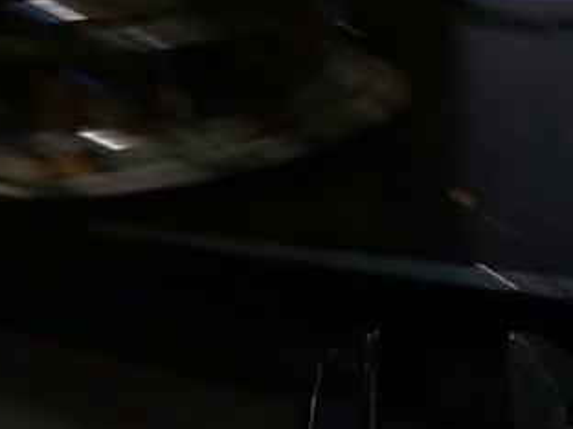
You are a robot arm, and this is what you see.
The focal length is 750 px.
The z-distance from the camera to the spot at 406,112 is three hundred sixteen millimetres.
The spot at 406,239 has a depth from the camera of two hundred ten millimetres.
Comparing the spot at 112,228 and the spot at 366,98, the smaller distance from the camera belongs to the spot at 112,228.
